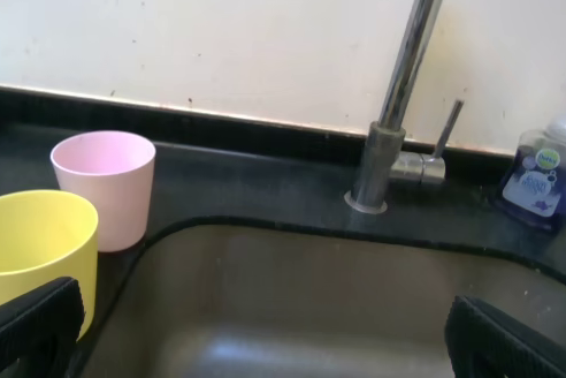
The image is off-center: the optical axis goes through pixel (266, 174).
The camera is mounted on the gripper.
(1) from the fingertips to the faucet, what's the x, y, z offset in millimeters? axes are x right, y down, z forward.
Solution: (122, -104, 236)
(2) Camera-frame coordinates of the pink cup (x right, y down, z forward), in millimeters?
Solution: (-108, 5, 256)
(3) Taking the camera as the origin, where is the soap bottle? Express it as x, y, z in millimeters along x right, y down, z forward.
Solution: (278, -4, 366)
